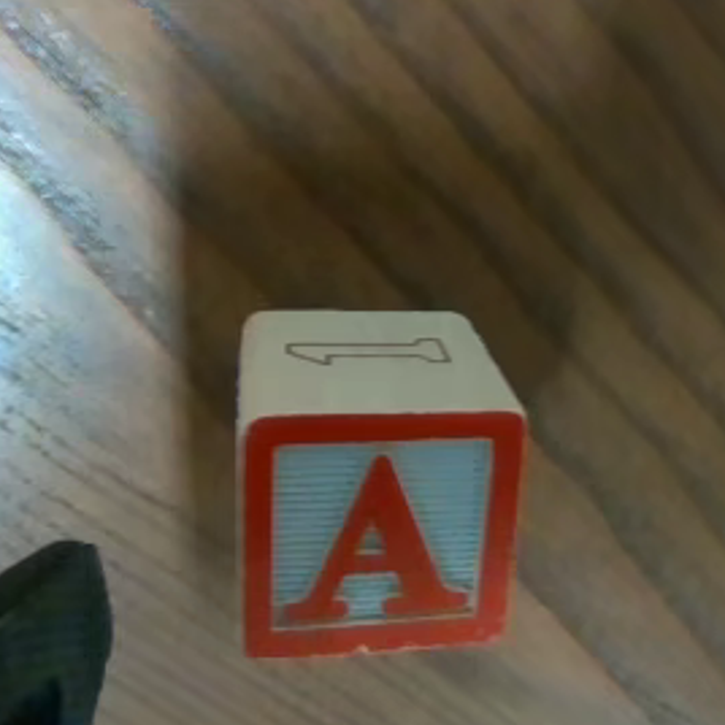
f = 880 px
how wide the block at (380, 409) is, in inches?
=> 1.1 inches
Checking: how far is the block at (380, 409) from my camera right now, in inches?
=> 3.5 inches
